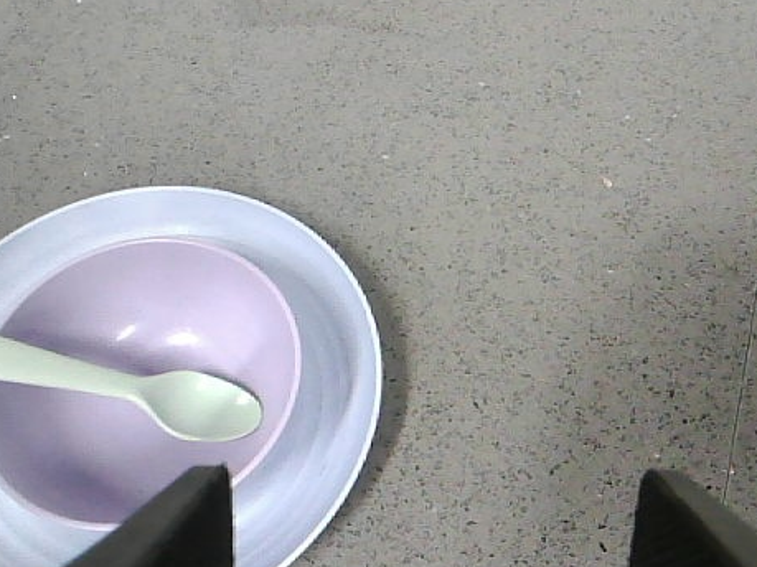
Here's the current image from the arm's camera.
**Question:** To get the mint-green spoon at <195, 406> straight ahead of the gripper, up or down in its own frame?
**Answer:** down

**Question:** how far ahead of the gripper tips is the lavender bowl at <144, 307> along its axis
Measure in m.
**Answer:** 0.28

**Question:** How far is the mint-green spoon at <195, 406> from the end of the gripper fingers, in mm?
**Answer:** 278

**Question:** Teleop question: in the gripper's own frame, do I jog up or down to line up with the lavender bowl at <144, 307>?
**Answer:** down

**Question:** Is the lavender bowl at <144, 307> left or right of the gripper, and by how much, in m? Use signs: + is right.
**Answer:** -0.14

